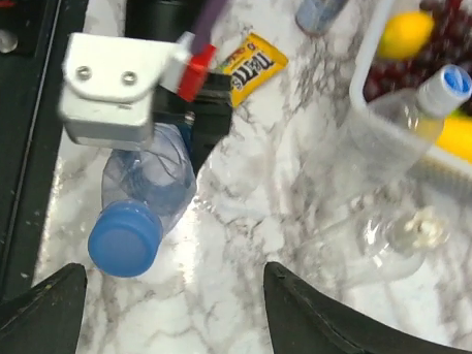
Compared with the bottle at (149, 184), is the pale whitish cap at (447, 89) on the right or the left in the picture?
right

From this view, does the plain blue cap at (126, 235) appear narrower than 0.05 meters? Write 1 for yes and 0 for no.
1

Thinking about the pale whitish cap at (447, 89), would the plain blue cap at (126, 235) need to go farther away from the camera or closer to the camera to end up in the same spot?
farther

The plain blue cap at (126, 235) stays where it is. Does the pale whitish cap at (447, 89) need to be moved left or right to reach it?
left

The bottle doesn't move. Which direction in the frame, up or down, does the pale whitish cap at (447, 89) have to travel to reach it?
down

